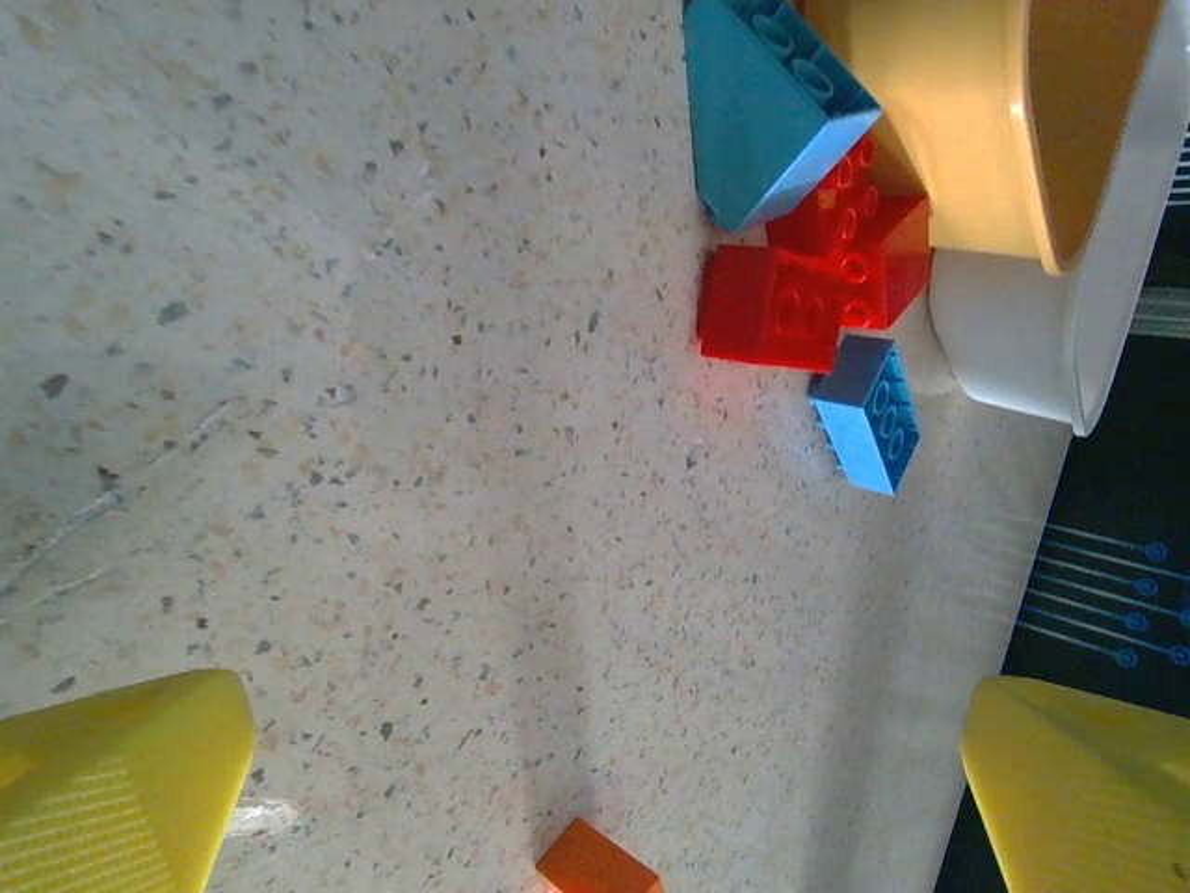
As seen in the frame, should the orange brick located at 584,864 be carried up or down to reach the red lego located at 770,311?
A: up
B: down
A
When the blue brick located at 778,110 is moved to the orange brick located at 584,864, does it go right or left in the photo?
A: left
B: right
A
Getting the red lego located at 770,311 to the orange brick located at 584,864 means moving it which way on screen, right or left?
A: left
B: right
A
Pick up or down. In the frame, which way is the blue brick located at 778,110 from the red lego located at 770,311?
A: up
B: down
A
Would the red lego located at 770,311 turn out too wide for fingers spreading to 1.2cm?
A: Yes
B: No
A
